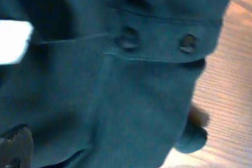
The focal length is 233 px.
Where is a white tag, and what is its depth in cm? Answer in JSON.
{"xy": [9, 42], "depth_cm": 20.2}
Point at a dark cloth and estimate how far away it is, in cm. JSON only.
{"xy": [75, 73], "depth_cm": 20.8}
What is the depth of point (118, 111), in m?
0.21
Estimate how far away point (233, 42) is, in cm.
22.5
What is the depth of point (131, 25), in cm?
18.8
